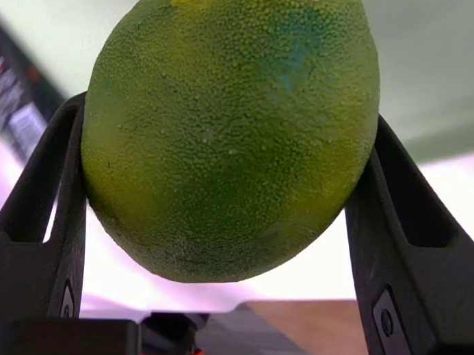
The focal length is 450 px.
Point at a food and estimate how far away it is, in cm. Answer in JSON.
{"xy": [232, 99], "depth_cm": 7.8}
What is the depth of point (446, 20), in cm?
15.9
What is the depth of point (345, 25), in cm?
8.1
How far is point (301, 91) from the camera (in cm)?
7.8
